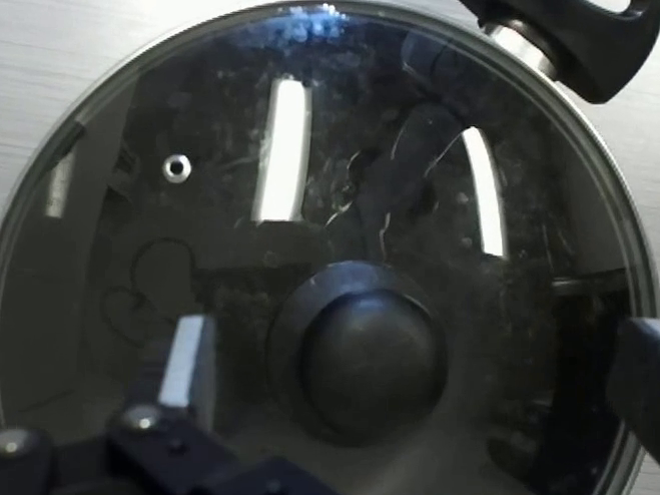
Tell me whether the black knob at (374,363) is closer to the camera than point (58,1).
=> Yes
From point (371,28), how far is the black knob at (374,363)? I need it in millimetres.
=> Estimated: 117 millimetres.
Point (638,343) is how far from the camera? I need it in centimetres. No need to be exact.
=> The camera is 16 centimetres from point (638,343).
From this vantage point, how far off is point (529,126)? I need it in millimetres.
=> I'd estimate 265 millimetres.
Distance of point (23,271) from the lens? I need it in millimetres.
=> The depth is 229 millimetres.
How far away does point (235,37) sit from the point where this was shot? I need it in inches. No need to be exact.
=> Point (235,37) sits about 10 inches away.
